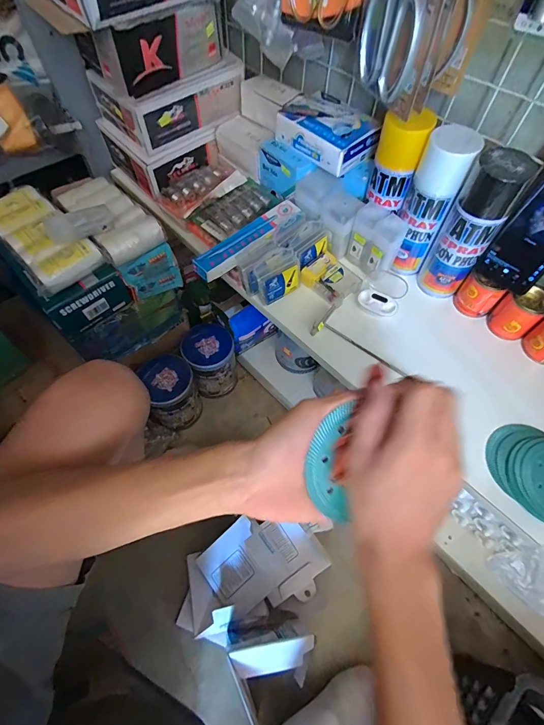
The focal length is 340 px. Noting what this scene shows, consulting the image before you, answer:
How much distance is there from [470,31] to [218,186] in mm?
381

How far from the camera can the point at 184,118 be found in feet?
1.927

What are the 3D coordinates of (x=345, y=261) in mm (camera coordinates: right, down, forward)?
(127, -176, 595)

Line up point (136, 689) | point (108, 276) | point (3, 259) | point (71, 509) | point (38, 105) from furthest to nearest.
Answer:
point (3, 259), point (38, 105), point (108, 276), point (136, 689), point (71, 509)

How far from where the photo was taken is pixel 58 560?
258mm

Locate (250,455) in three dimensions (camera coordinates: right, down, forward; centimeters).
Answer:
(-1.6, 7.0, 26.0)

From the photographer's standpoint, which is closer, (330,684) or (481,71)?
(481,71)

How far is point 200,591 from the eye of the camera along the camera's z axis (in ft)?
2.086

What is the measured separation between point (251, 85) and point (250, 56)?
16.0cm

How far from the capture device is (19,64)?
567mm

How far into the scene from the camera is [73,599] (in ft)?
1.174

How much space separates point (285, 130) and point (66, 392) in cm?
51.2

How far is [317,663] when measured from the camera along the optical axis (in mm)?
597

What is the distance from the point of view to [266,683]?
0.583 meters

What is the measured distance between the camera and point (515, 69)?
40.5cm

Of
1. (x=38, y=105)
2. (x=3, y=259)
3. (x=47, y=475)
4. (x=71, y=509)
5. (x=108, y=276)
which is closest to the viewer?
(x=71, y=509)

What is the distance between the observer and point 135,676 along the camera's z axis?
0.422 meters

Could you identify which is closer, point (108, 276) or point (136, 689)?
point (136, 689)

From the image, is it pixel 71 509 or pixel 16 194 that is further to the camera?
pixel 16 194

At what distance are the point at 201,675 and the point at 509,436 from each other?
63.0cm

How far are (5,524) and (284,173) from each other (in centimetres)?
57.6

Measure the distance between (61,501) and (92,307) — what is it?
376mm

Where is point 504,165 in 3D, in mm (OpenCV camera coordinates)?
(264, -223, 389)
